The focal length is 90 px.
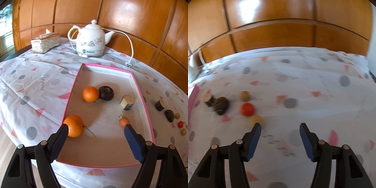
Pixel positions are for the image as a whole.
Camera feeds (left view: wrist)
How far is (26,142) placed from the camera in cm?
12.7

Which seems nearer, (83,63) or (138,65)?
(83,63)

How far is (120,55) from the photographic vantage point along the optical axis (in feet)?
1.504

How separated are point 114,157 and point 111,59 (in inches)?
16.48

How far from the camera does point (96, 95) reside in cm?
20.2

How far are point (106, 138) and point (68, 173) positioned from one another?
0.107m

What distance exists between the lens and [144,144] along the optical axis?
0.062 metres

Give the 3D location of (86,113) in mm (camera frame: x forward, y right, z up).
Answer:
(194, -17, -43)

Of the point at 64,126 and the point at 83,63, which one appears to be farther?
the point at 83,63

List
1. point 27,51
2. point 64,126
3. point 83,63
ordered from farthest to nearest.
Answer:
point 27,51 → point 83,63 → point 64,126

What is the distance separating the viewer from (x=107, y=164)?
12.4 cm

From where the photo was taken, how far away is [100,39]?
35.4 centimetres

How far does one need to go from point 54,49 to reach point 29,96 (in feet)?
1.251

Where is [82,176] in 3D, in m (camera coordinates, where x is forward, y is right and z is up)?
(0.106, -0.023, -0.144)

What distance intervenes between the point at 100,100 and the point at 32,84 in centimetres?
22.3

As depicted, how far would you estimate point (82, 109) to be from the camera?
19.9 cm

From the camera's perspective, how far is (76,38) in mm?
376
